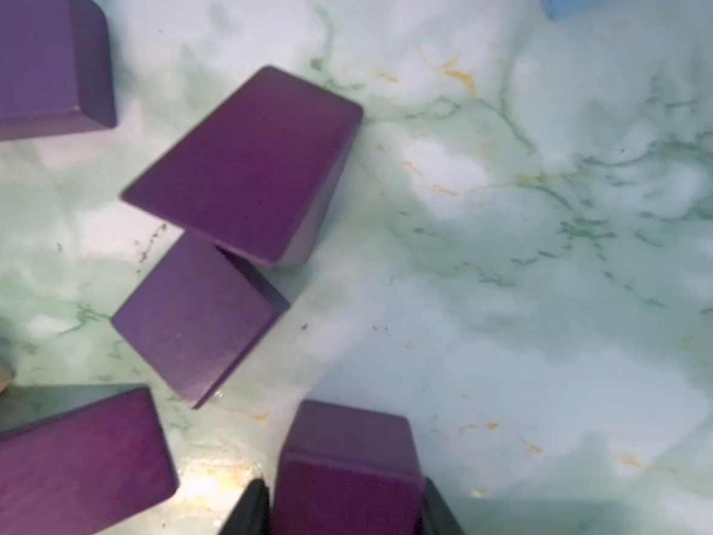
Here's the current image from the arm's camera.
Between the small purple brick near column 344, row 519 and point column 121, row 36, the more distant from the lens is point column 121, row 36.
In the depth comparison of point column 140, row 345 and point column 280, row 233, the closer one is point column 280, row 233.
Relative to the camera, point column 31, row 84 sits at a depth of 91 mm.
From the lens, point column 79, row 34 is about 93 mm away.
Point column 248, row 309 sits 96 mm from the camera.
